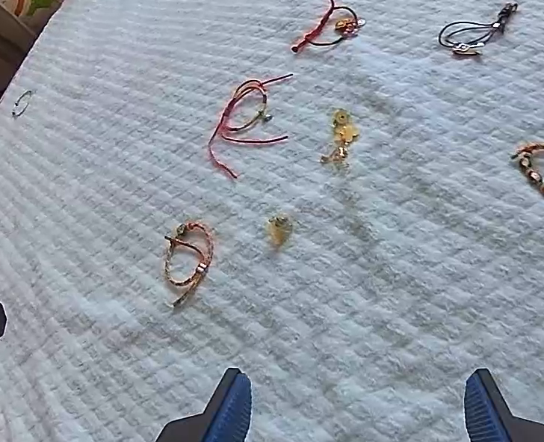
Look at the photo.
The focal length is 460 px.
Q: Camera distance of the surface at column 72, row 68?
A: 65.9 centimetres
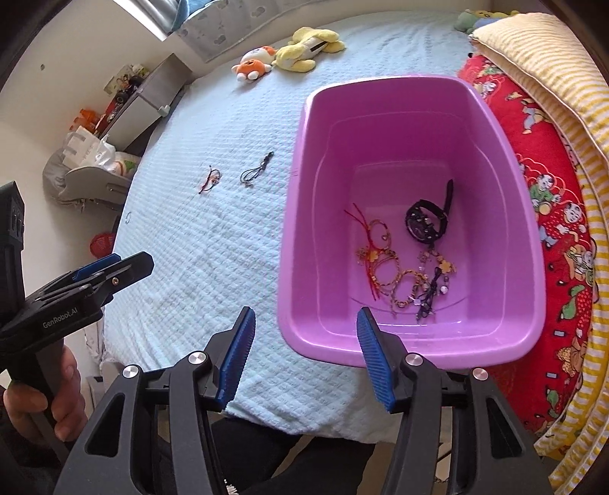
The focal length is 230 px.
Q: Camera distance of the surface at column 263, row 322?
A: 42.3 centimetres
